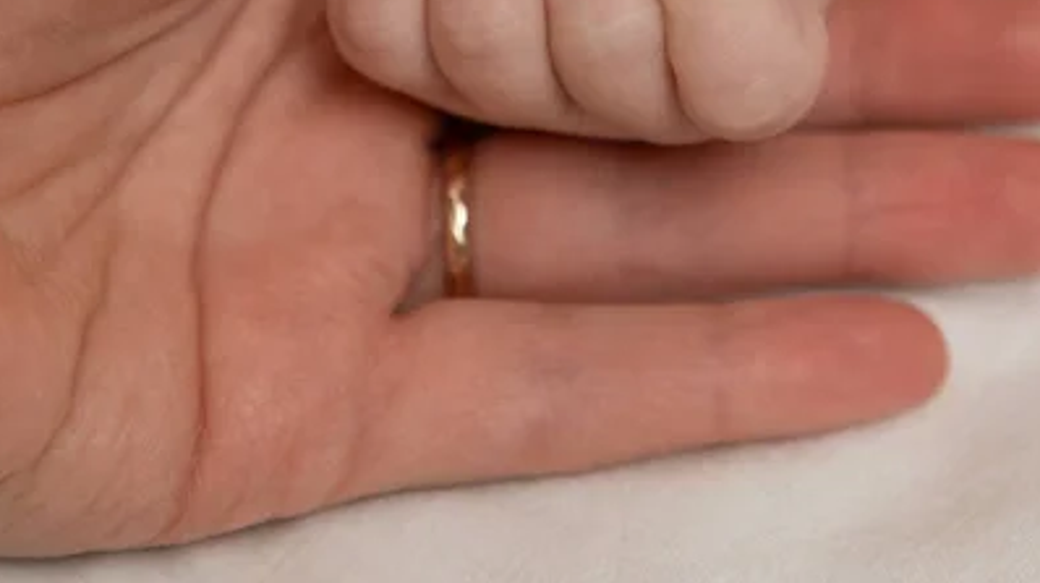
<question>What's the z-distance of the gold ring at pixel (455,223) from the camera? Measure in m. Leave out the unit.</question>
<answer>0.331</answer>
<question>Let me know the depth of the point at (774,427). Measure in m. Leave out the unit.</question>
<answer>0.311</answer>
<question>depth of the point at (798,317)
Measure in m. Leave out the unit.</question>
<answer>0.317</answer>
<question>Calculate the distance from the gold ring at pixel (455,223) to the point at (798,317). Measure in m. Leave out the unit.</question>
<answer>0.043</answer>
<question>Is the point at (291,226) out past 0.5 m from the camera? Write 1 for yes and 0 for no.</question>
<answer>0</answer>
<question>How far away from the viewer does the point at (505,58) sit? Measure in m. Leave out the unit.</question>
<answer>0.296</answer>
